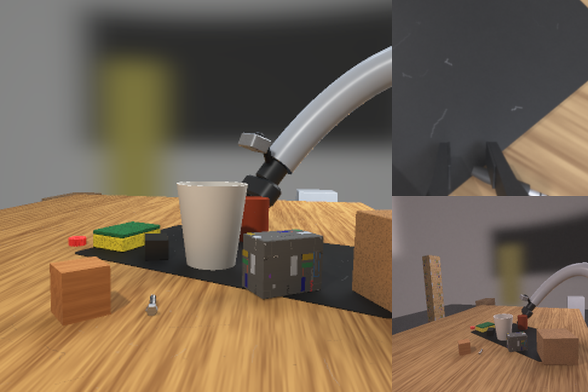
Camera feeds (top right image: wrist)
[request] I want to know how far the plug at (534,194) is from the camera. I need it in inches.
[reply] approximately 5.6 in
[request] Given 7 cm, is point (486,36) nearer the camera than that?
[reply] nope
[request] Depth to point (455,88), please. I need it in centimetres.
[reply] approximately 15.8 cm
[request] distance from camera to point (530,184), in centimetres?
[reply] approximately 14.9 cm
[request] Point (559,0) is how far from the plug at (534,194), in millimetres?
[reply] approximately 117 mm
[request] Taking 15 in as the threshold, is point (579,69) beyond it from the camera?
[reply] nope
